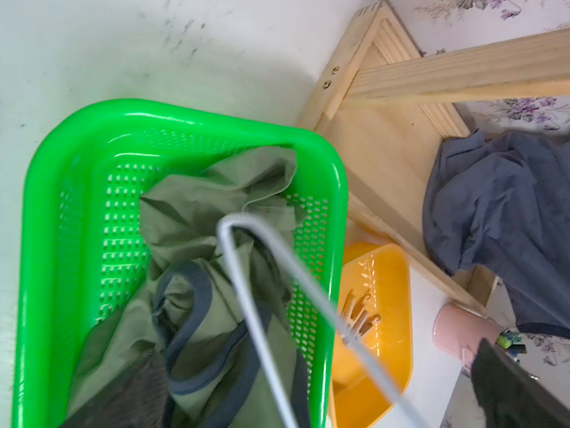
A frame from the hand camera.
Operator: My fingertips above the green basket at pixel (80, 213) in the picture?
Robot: No.
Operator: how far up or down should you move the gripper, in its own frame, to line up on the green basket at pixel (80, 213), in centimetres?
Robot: 6.0 cm down.
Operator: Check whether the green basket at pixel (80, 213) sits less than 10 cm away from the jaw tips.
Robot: No.
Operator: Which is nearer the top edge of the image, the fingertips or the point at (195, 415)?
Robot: The fingertips.
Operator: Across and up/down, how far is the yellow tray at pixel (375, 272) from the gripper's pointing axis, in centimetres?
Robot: 8.4 cm to the right, then 27.2 cm down.
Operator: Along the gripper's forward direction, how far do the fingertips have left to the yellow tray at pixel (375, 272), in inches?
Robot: 13.5 in.
